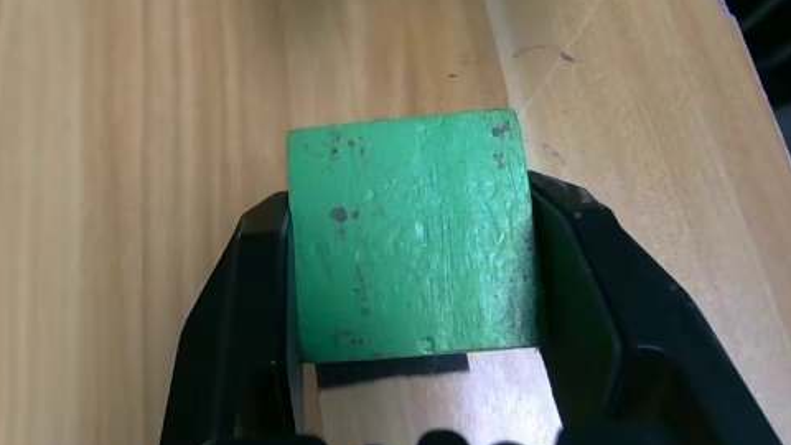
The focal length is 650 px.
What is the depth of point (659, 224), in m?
0.220
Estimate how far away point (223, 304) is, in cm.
9.4
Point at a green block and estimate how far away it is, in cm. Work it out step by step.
Pixel: (411, 208)
Endpoints: (403, 119), (421, 355)
Size in the image = sqrt((421 - 403)^2 + (355 - 119)^2) = 237 px
True size ≈ 4.3 cm
Distance from the camera = focal length * true size / size in the image = 650 * 4.3 / 237 = 11.8 cm
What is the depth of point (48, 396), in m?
0.210
